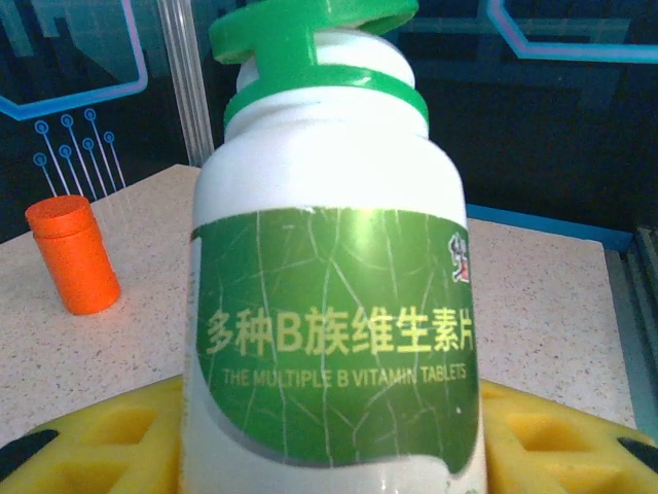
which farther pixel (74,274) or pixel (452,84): pixel (452,84)
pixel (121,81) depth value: 24.5 in
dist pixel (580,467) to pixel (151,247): 20.5 in
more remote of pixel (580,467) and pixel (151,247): pixel (151,247)
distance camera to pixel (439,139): 22.9 in
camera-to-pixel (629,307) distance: 15.8 in
